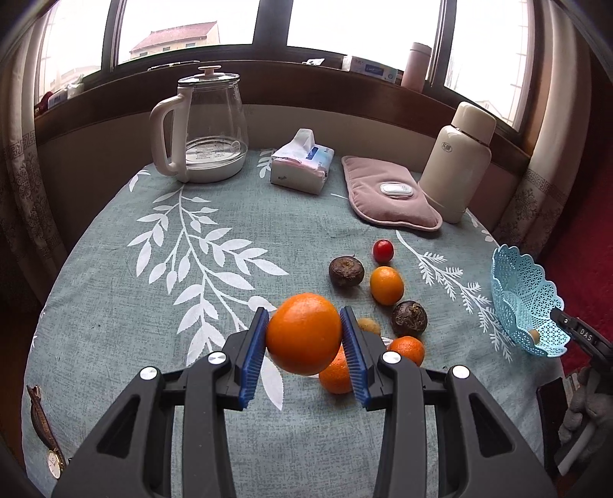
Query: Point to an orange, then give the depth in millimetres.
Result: (303, 332), 94 millimeters
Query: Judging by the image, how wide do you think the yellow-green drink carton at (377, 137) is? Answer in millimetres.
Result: Yellow-green drink carton not visible.
